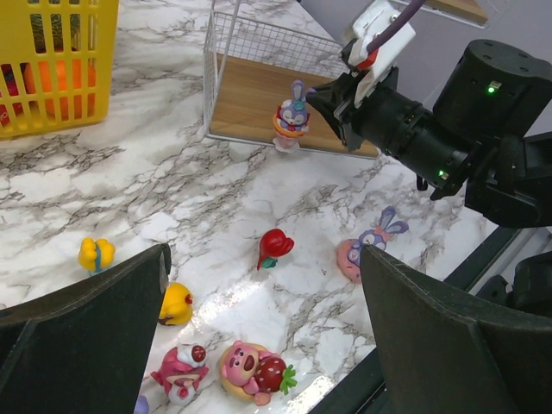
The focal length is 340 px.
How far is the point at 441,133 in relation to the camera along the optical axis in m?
0.312

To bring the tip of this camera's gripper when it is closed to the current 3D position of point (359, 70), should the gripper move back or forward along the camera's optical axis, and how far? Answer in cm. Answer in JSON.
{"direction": "forward", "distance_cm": 15.2}

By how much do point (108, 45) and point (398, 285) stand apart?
1.243 feet

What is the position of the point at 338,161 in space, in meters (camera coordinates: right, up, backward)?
(0.100, 0.082, -0.560)

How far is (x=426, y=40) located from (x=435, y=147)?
0.479 meters

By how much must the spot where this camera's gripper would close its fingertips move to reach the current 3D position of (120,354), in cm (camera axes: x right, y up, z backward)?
(-4.3, -2.6, 4.5)

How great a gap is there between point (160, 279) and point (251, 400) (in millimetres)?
231

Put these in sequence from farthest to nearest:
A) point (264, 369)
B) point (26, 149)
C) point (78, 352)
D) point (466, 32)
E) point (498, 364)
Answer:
point (466, 32) → point (26, 149) → point (264, 369) → point (78, 352) → point (498, 364)

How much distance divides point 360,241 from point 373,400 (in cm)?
18.4

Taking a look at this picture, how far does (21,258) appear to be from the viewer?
1.077 feet

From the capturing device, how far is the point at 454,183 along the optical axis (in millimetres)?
321

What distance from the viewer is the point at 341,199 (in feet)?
1.696

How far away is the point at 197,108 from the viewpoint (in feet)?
1.692

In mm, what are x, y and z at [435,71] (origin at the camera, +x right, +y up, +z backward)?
(318, 283, -678)

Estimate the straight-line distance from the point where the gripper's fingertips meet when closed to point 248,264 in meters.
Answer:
0.264

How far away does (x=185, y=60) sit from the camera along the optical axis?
1.850ft

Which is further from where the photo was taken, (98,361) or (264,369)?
(264,369)

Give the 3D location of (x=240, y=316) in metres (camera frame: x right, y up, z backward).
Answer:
(-0.042, -0.116, -0.372)

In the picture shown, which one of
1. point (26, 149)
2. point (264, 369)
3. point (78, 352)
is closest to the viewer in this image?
point (78, 352)

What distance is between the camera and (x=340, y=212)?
1.645ft

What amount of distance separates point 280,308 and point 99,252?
20.2 centimetres

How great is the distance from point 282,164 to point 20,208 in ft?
1.080

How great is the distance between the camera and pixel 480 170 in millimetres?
304

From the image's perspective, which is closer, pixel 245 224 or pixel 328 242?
pixel 245 224

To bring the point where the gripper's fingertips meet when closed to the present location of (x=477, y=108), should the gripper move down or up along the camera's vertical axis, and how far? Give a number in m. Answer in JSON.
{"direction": "up", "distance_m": 0.102}

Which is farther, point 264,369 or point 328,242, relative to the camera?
point 328,242

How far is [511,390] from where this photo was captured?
0.057 meters
